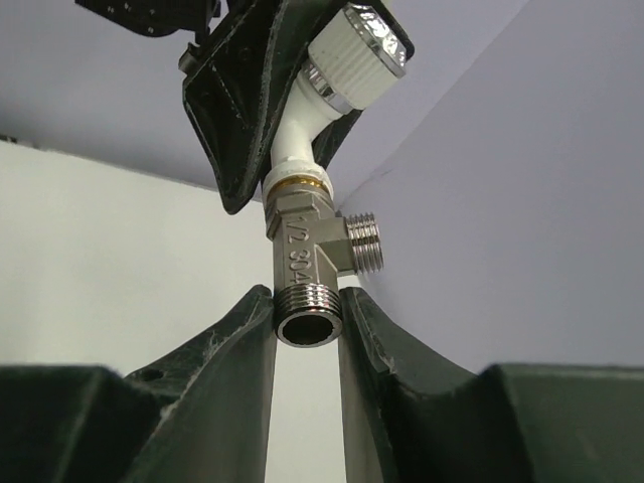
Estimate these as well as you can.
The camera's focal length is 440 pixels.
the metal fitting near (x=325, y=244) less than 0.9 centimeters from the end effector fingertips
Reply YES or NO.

NO

